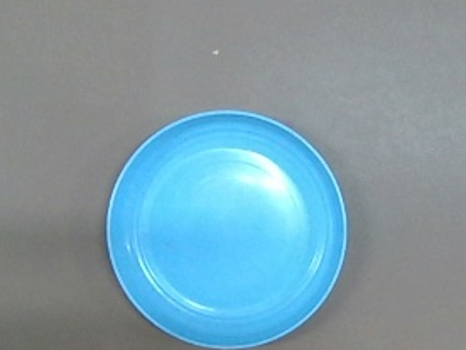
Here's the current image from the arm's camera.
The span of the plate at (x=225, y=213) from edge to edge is 19.8 centimeters.
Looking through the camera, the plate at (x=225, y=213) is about 55.2 centimeters away.
